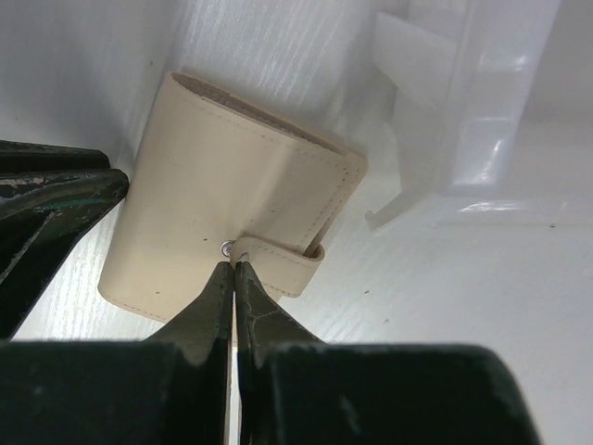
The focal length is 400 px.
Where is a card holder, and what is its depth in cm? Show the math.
Pixel: (244, 184)
Edges: (131, 180), (319, 263)
Apparent span = √((319 - 131)² + (263 - 180)²) = 206 px
Actual span ≈ 7.9 cm
Distance = focal length · actual span / apparent span = 400 · 7.9 / 206 = 15.3 cm
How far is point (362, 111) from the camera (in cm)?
14.1
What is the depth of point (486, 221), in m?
0.158
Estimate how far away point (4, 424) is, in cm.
3.0
